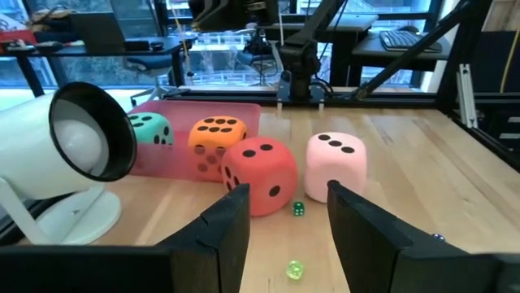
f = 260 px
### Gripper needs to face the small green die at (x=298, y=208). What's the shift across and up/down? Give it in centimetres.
3.9 cm to the right; 14.7 cm down

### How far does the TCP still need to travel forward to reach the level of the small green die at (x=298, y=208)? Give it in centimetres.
about 21.8 cm

